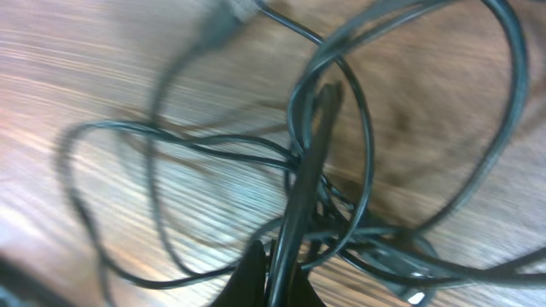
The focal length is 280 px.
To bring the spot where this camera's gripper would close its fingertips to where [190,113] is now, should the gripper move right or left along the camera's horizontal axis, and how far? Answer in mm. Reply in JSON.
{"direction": "left", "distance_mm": 45}

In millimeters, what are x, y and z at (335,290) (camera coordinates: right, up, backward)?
(37, -79, -157)

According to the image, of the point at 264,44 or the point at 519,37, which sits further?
the point at 264,44

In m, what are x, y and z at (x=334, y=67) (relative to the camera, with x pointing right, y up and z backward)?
(0.028, 0.036, -0.118)

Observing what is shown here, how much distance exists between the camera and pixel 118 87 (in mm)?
175

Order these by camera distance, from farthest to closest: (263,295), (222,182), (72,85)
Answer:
1. (72,85)
2. (222,182)
3. (263,295)

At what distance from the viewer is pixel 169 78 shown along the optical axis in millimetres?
156

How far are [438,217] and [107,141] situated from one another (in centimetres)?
20.8

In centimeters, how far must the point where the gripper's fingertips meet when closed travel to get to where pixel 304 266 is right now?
6.6

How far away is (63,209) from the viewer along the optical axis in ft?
0.841

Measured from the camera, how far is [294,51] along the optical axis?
12.3cm

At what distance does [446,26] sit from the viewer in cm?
9.8

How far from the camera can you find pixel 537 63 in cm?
9.1

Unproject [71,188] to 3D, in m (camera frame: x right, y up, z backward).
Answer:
(-0.173, -0.031, -0.238)

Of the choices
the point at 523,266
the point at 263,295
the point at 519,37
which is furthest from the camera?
the point at 523,266

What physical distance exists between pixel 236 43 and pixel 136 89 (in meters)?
0.076

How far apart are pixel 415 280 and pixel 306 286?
96 mm

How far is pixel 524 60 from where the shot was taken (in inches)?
3.64

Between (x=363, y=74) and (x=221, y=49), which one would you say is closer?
(x=363, y=74)

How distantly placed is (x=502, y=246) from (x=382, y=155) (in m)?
0.061

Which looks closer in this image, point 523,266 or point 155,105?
point 523,266

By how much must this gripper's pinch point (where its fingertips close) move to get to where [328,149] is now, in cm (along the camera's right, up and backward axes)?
(2.8, 3.6, -3.6)

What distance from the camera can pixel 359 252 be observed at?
13.8 cm

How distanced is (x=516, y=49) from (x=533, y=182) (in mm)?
50

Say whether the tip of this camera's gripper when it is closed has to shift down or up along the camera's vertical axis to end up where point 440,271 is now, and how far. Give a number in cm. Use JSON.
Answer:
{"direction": "down", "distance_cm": 1.9}

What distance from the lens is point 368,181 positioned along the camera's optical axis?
12.6cm

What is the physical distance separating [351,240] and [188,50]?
0.128m
